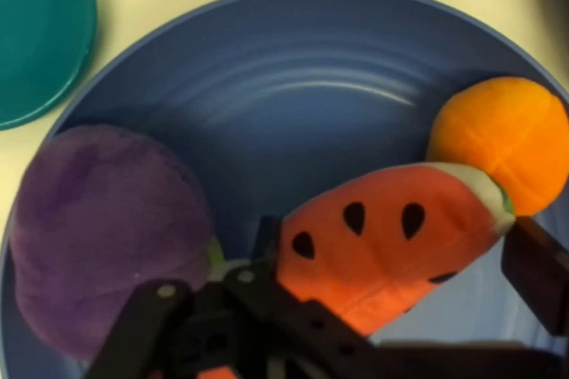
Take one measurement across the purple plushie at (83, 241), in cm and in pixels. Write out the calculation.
Actual size: about 6.9 cm
Opposite edges: (13, 289), (189, 170)
Size in the image = sqrt((189 - 13)^2 + (289 - 170)^2) = 212 px
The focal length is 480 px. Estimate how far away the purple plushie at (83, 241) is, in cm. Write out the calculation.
Depth = focal length * actual size / size in the image = 480 * 6.9 / 212 = 15.6 cm
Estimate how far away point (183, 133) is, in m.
0.206
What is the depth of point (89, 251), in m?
0.151
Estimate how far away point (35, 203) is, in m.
0.153
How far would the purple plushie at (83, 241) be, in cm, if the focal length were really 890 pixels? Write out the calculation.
Depth = focal length * actual size / size in the image = 890 * 6.9 / 212 = 29.0 cm
